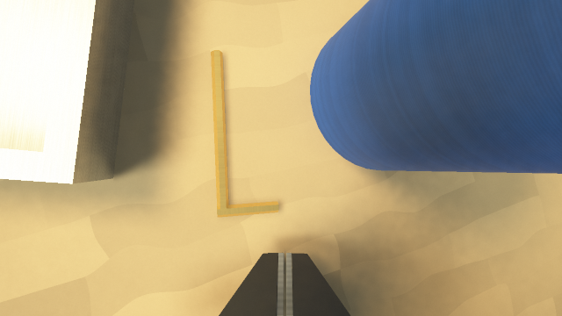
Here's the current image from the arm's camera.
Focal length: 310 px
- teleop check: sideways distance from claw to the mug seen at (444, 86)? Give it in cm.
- right 3.2 cm
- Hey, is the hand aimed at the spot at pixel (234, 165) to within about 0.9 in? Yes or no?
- no
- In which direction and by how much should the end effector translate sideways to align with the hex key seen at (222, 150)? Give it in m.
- left 0.024 m
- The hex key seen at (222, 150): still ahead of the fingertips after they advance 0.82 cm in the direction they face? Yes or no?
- yes
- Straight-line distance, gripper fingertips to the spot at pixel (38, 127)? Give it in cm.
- 9.4 cm
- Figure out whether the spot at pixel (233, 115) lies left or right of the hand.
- left
